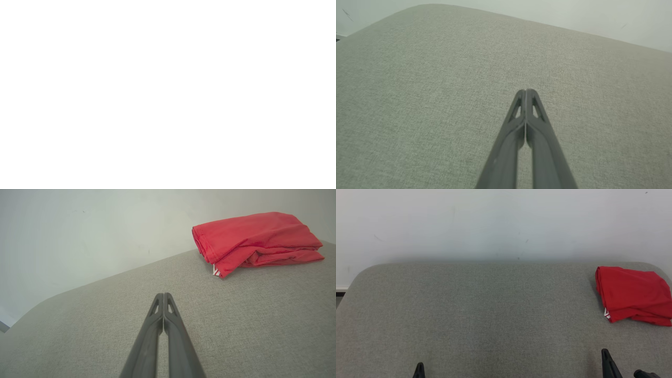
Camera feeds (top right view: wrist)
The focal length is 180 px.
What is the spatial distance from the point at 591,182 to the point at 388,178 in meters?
0.178

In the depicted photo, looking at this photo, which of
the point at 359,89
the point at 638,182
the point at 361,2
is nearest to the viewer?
the point at 638,182

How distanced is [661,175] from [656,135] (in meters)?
0.049

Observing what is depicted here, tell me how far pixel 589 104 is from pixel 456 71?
0.585ft

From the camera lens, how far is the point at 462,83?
229 mm

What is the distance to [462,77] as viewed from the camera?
0.236 metres

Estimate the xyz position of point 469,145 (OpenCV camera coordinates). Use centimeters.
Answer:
(-3.2, 4.9, 17.7)

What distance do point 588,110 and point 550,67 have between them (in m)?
0.087

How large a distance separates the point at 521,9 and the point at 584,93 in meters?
0.457

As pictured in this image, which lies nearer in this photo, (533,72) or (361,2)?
(533,72)

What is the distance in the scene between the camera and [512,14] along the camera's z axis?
0.601m

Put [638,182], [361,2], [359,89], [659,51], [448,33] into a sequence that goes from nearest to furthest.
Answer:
1. [638,182]
2. [359,89]
3. [448,33]
4. [659,51]
5. [361,2]

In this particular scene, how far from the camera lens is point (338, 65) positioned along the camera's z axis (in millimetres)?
249

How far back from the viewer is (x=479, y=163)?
168 mm

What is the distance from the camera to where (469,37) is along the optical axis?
313 mm

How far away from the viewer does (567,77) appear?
0.818ft

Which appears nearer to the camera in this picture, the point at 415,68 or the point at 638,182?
the point at 638,182

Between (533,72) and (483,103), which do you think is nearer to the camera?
(483,103)

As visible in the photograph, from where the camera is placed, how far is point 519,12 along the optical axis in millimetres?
592

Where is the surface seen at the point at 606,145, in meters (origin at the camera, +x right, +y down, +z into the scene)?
(0.110, 0.055, 0.180)

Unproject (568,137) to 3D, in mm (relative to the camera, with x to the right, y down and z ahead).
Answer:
(69, 46, 185)

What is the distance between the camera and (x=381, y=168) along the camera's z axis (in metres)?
0.163

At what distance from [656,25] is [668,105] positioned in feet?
1.469
